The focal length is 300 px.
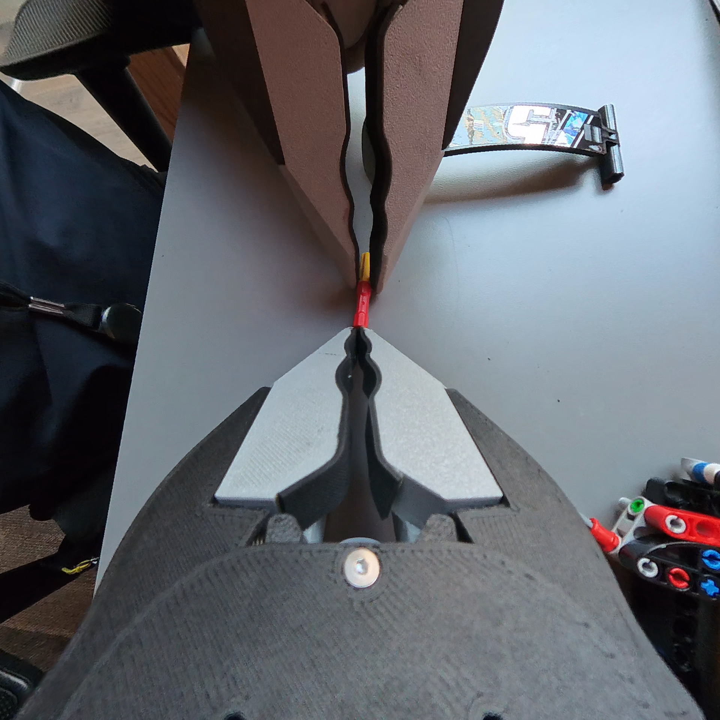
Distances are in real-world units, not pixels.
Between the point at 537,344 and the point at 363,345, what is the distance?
0.081 metres

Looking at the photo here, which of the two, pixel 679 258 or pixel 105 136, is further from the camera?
pixel 105 136

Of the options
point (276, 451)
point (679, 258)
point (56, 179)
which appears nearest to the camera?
point (276, 451)

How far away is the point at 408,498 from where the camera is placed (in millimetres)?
69

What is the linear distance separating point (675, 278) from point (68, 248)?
1.114 feet

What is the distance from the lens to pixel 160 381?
17.0 centimetres

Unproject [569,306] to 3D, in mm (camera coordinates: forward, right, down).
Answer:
(139, 96, -24)

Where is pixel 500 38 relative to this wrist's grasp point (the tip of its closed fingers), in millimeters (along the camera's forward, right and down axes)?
(25, 83, -175)

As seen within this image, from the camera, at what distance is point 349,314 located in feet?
0.519

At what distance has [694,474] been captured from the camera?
0.107 metres

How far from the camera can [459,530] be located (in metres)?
0.060

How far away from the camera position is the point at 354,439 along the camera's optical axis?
0.471 ft

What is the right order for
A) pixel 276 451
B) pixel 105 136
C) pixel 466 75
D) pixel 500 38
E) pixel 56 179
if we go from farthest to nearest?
pixel 105 136 > pixel 56 179 > pixel 500 38 > pixel 466 75 > pixel 276 451

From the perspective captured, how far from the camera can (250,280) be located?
0.174m

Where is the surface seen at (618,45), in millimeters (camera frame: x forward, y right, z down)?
(162, 139, -169)

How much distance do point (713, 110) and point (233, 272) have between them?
0.839ft

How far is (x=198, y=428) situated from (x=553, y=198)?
0.217 meters

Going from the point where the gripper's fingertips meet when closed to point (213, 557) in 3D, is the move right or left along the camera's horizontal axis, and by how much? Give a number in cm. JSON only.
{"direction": "left", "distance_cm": 2.6}

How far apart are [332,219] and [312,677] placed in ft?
0.422

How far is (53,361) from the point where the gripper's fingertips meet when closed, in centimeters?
19.9

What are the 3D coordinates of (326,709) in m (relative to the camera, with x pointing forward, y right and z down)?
(0.037, -0.004, 0.043)

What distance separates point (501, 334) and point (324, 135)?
109 mm

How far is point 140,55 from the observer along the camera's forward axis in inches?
26.12

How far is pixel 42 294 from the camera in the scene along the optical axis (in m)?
0.188

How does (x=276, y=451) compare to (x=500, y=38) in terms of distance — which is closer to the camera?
(x=276, y=451)

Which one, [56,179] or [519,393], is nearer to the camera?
[519,393]

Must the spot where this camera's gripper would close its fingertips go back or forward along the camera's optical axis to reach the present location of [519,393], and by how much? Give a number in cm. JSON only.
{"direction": "back", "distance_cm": 1.8}
